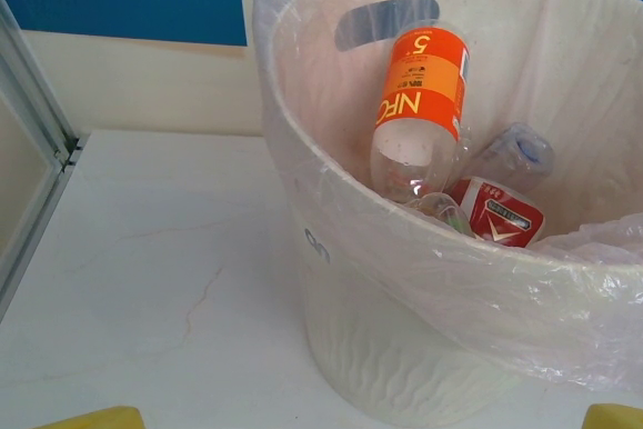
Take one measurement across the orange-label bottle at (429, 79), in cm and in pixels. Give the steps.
Actual size ≈ 5.5 cm
Edges: (388, 73), (466, 86)
Size in pixels = √((466 − 388)² + (86 − 73)²) = 79 px
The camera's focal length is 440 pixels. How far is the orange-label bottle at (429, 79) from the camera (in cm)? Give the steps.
Depth = focal length × actual size / size in pixels = 440 × 5.5 / 79 = 30.6 cm
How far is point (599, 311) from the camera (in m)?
0.156
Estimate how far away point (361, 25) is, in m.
0.302
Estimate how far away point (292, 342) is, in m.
0.444
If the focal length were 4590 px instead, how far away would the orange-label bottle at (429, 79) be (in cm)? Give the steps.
Depth = focal length × actual size / size in pixels = 4590 × 5.5 / 79 = 319.6 cm
